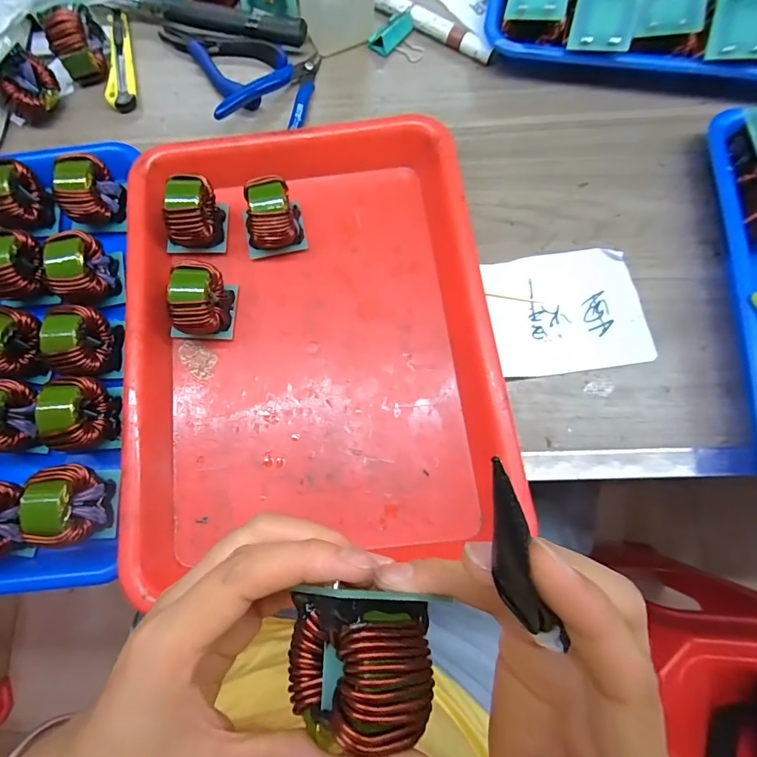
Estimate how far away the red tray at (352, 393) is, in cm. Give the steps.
Opposite edges: (395, 115), (395, 559)
Real size across the line of sight ≈ 31.6 cm
Apparent size = 559 - 115 = 444 px
Focal length ≈ 430 px
Depth = focal length × real size / apparent size = 430 × 31.6 / 444 = 30.6 cm
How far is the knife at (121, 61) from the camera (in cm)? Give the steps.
Opposite edges: (121, 11), (121, 113)
Real size across the line of sight ≈ 9.5 cm
Apparent size = 113 - 11 = 102 px
Depth = focal length × real size / apparent size = 430 × 9.5 / 102 = 40.0 cm
